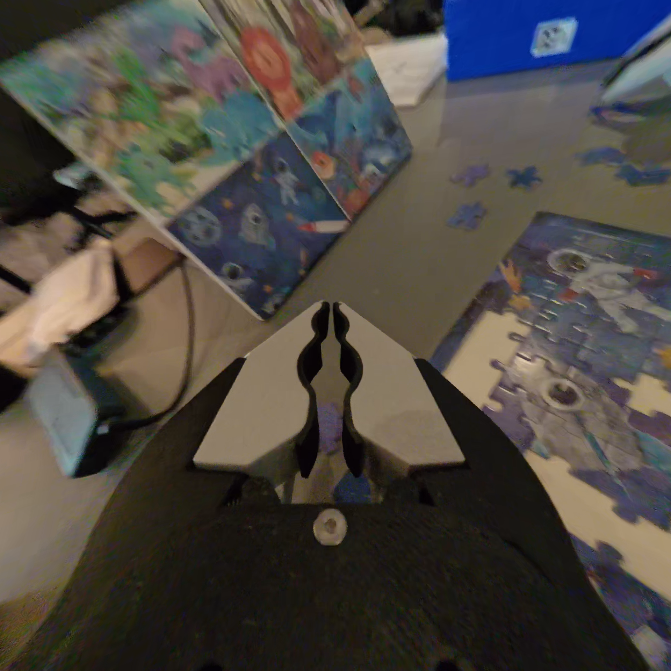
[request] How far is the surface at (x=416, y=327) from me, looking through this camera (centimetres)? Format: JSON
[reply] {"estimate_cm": 22.7}
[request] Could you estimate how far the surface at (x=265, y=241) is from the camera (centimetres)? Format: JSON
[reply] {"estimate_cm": 26.0}
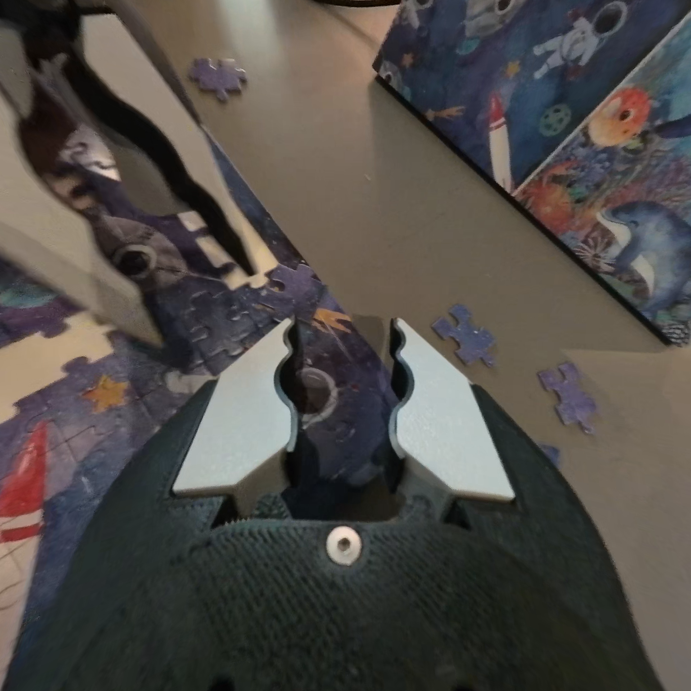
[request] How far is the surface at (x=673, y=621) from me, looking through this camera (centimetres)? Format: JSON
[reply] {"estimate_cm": 14.3}
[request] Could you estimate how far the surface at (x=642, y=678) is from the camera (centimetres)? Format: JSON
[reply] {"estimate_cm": 4.0}
